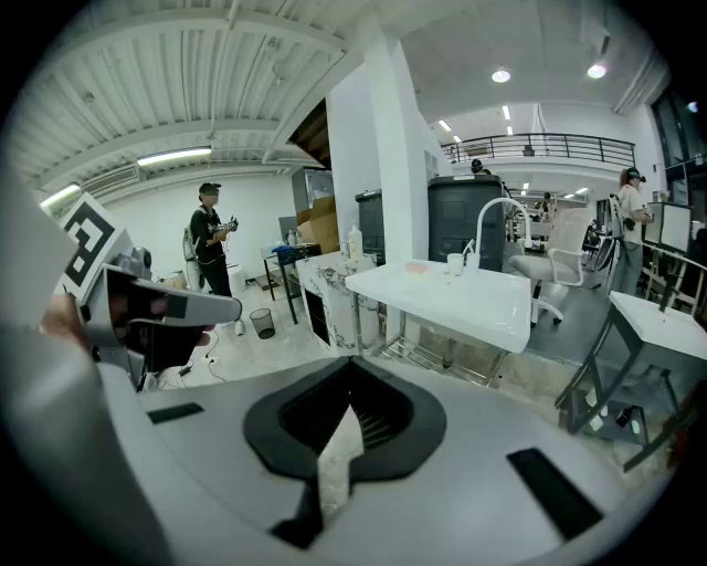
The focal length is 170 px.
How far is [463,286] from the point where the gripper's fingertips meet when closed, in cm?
65.9

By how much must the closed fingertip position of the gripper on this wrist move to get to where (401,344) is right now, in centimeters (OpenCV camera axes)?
(37.5, 45.3, 107.9)

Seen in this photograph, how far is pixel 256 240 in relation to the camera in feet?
11.919

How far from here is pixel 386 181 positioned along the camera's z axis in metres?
0.966

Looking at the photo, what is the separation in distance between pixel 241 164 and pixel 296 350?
12.865 ft

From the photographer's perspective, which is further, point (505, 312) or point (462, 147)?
point (462, 147)

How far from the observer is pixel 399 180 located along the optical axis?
0.897m

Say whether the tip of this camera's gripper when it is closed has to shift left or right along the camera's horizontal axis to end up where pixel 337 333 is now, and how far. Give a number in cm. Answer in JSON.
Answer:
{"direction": "left", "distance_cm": 10.0}

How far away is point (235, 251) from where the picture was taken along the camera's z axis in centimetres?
336.4

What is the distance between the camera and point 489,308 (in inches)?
15.83

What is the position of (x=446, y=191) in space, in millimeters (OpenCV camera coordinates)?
(638, -583, 972)

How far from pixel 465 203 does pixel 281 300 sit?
2592 millimetres

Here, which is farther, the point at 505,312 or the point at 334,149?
the point at 334,149

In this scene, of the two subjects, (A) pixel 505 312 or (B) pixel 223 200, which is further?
(B) pixel 223 200

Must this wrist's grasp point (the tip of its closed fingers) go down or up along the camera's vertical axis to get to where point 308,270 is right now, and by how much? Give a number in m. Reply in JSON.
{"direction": "up", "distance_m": 0.104}

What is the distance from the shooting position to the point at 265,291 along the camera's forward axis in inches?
116.85

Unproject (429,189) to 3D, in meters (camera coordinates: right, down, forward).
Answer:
(0.543, -0.627, 1.047)

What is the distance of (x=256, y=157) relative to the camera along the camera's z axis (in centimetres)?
297.9

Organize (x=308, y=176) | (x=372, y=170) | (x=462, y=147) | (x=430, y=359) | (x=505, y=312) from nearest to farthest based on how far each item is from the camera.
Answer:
(x=505, y=312) → (x=430, y=359) → (x=372, y=170) → (x=308, y=176) → (x=462, y=147)

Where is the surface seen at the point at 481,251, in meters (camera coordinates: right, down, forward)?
(0.860, -0.175, 0.951)

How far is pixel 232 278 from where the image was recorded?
2.929m

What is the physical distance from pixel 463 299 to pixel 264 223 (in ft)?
14.090

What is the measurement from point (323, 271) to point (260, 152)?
12.009ft

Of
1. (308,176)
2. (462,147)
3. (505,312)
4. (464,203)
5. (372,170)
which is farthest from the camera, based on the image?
(462,147)

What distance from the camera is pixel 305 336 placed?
1611 millimetres

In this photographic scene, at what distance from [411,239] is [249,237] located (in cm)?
385.2

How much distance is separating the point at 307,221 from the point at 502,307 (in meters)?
1.899
